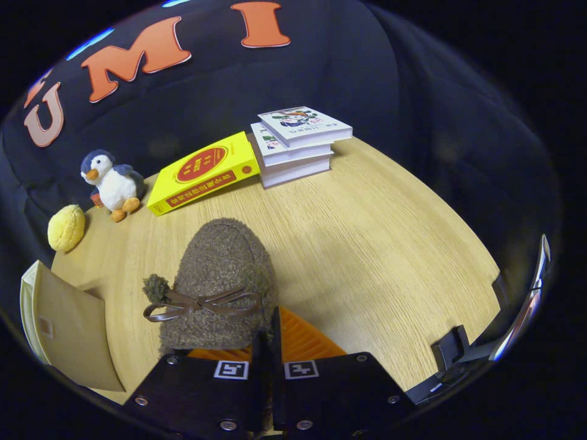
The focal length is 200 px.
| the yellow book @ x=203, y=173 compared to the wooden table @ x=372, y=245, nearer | The wooden table |
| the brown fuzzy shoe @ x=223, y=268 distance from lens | 13.1 cm |
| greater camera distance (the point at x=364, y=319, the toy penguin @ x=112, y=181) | The toy penguin @ x=112, y=181 |
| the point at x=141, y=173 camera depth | 57.7 cm |
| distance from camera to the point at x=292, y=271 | 27.2 cm |
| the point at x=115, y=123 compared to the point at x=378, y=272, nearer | The point at x=378, y=272 |
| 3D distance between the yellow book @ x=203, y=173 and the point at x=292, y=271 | 28.6 cm |
